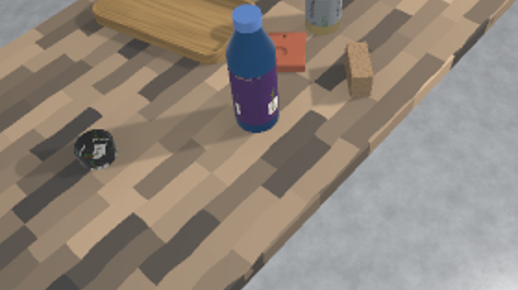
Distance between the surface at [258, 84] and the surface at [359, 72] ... 6 in
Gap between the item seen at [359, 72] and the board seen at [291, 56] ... 2 in
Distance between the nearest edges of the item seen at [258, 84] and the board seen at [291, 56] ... 2 in
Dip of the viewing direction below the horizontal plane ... 53°
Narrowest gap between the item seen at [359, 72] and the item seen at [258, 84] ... 4 in
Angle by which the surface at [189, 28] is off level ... 0°
